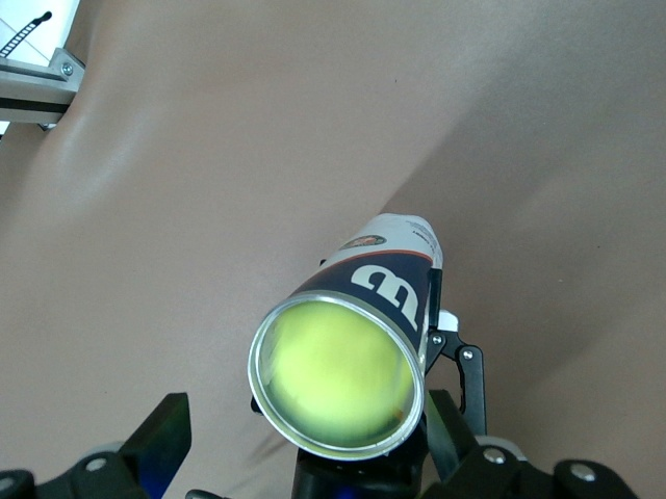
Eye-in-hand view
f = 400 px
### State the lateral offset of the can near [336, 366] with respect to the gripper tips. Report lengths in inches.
0.4 inches right

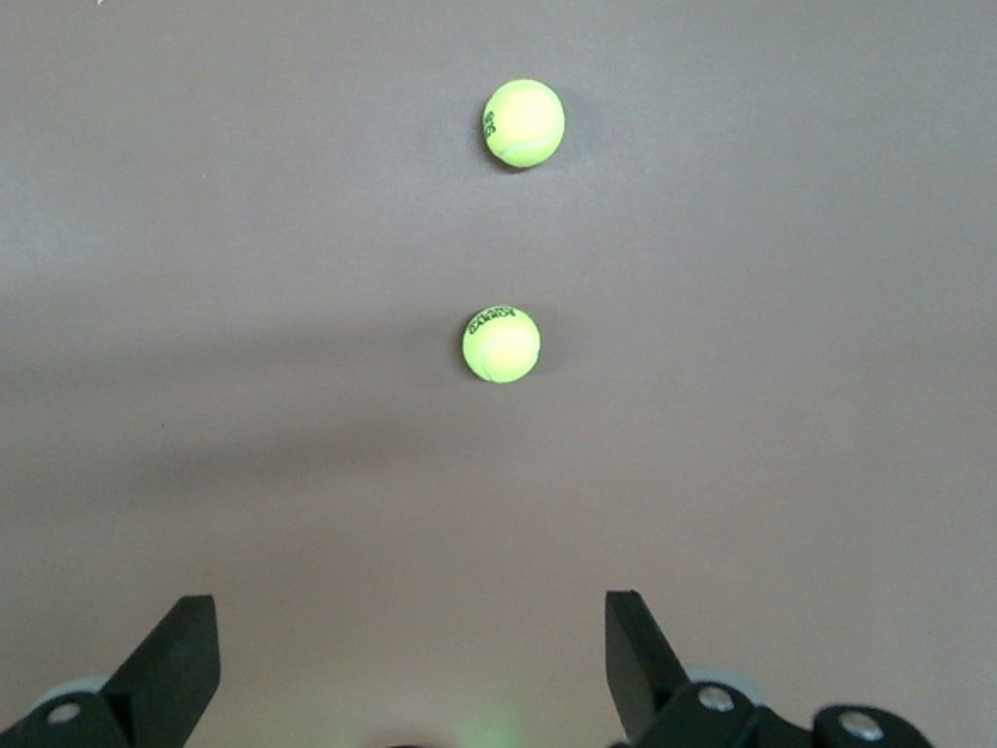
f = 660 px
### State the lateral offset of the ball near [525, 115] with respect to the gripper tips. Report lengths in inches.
2.8 inches right

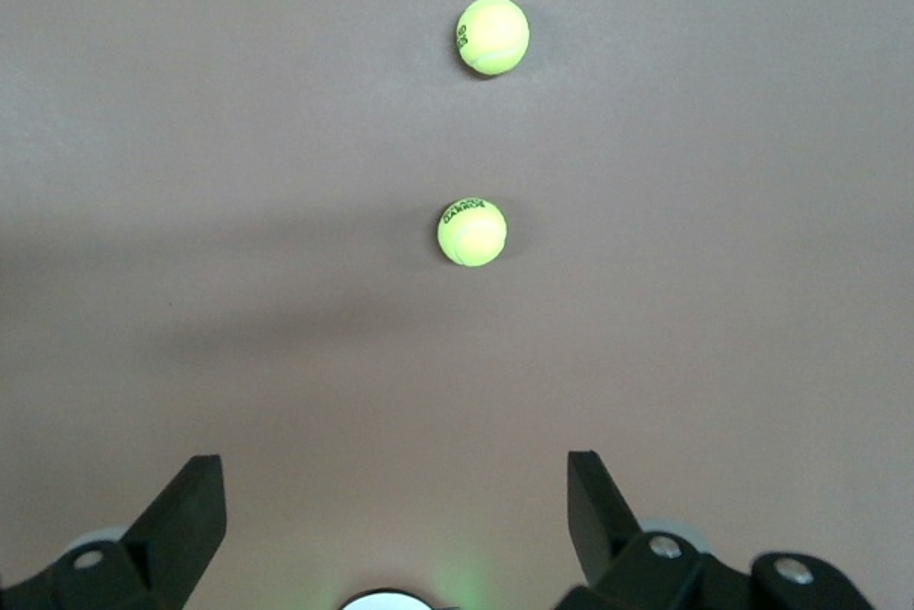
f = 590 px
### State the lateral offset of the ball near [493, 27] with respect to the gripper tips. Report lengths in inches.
2.6 inches right

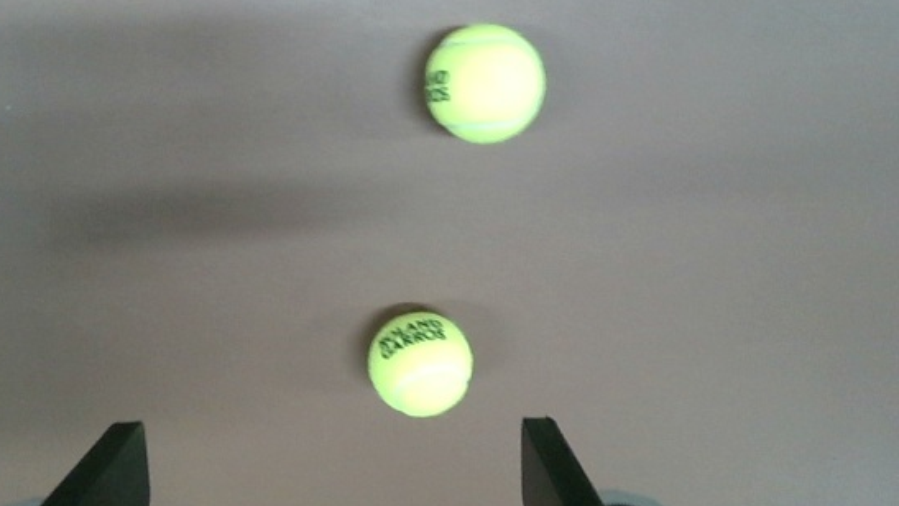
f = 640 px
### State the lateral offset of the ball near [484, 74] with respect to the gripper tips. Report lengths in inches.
2.8 inches right

